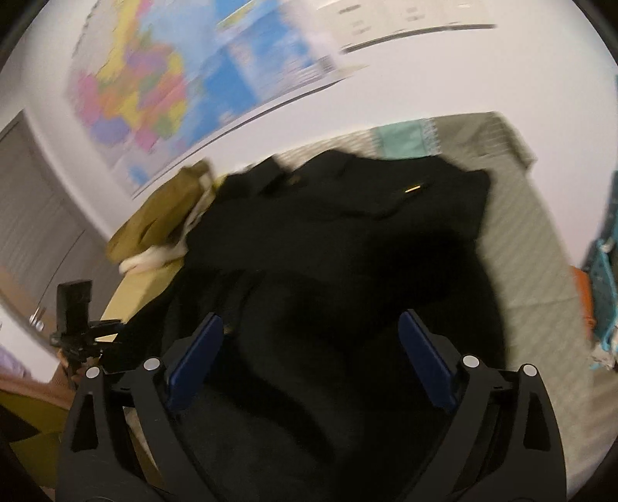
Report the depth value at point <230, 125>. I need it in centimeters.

42.7 centimeters or so.

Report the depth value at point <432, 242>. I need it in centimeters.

16.9 centimeters or so.

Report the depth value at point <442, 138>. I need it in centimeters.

29.8 centimeters or so.

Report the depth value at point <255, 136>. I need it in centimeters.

43.9 centimeters or so.

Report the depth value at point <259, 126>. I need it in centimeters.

41.9 centimeters or so.

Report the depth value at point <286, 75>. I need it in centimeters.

32.1 centimeters or so.

